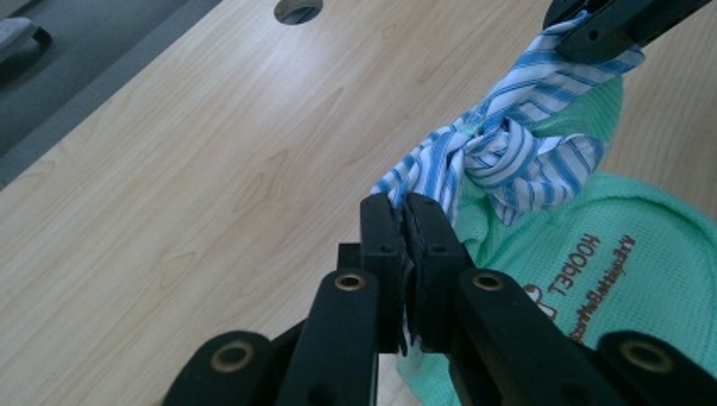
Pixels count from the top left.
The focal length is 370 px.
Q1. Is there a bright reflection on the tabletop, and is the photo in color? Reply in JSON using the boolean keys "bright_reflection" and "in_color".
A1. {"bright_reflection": true, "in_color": true}

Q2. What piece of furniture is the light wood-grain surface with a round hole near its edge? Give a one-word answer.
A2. Table

Q3. What's the z-distance of the surface at (224, 301) from the camera? Reply in plain English.
A3. About 234 millimeters from the camera.

Q4. the surface at (75, 222) vs the striped collar at (514, 134), which is further away
Reply in plain English.
A4. I think the surface at (75, 222).

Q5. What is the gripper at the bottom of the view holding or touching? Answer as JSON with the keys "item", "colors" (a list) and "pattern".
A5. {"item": "fabric", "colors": ["blue", "white"], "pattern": "striped"}

